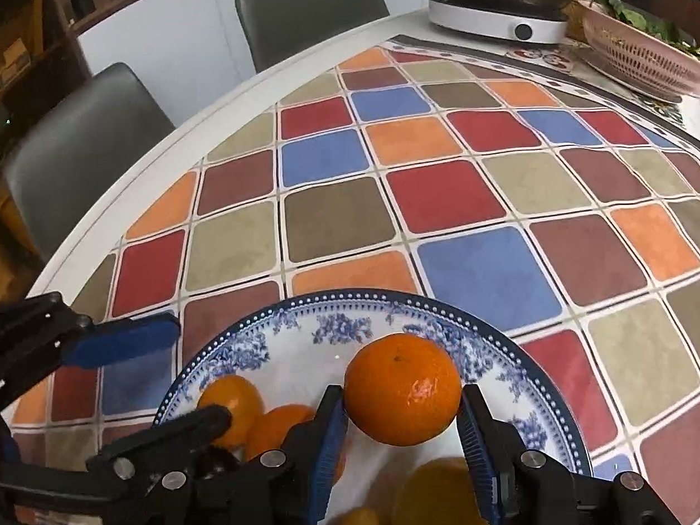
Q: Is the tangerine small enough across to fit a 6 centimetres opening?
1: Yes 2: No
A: 1
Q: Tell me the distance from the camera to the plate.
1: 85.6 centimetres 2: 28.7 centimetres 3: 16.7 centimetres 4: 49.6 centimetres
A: 3
